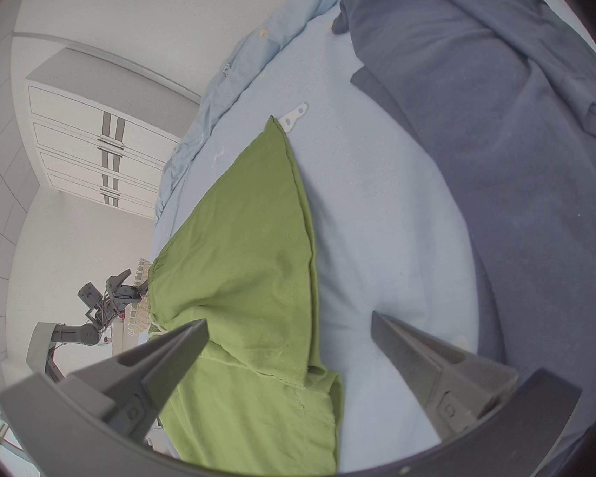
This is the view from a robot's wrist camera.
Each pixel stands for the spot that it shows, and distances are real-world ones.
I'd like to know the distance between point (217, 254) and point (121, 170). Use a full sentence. The real-world distance between point (217, 254) and point (121, 170) is approximately 1.88 m.
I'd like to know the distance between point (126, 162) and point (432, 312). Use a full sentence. The real-world distance between point (126, 162) and point (432, 312) is approximately 1.94 m.
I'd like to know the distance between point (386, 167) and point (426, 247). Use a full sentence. The real-world distance between point (386, 167) and point (426, 247) is approximately 0.05 m.
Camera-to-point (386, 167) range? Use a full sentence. The scene depth at point (386, 167) is 0.10 m.
